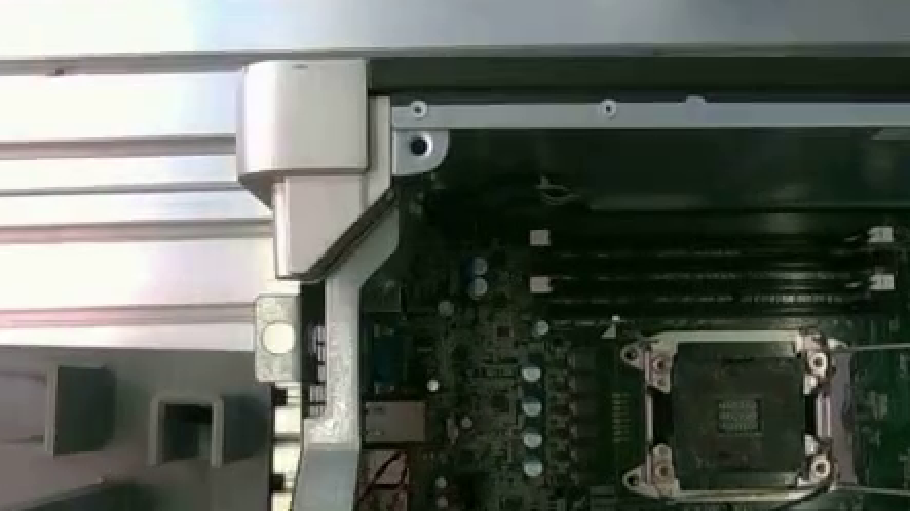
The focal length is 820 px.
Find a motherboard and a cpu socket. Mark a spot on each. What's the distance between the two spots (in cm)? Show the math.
Motherboard: pixel (783, 409), depth ≈ 36.2 cm
Cpu socket: pixel (738, 405), depth ≈ 36.2 cm
Difference in the image plane ≈ 2.0 cm
Depth difference = 36.2 − 36.2 = 0.0 cm
Total distance = √(difference in the image plane² + depth difference²) = √(2.0² + 0.0²) = 2.0 cm
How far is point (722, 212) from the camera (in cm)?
36.5
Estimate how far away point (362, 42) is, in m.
0.38
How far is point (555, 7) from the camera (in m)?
0.39
